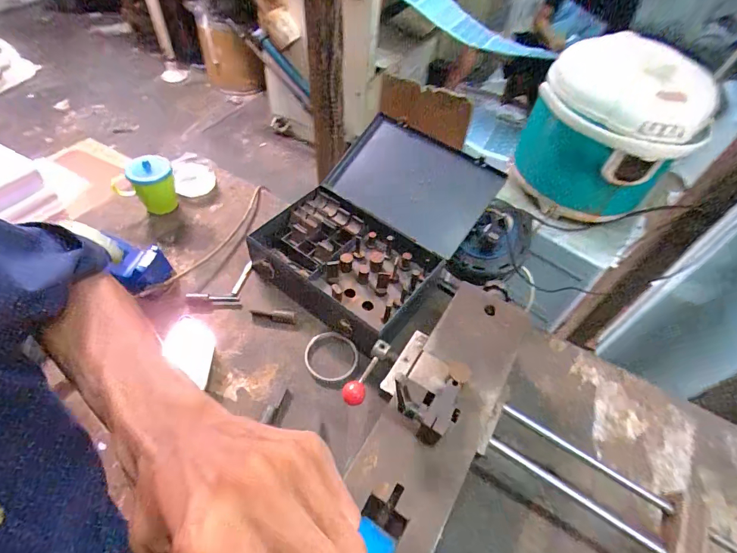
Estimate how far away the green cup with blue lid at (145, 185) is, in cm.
74.1
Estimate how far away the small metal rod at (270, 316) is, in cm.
64.9
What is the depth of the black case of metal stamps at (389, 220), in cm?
69.3
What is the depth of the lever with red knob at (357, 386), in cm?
50.2
